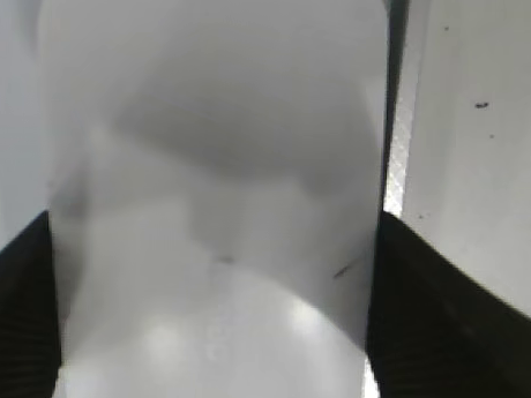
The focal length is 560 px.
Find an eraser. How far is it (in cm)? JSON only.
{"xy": [212, 102], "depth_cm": 10.0}
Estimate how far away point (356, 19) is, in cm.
9.8
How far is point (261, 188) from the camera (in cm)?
10.3
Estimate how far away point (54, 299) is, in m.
0.10
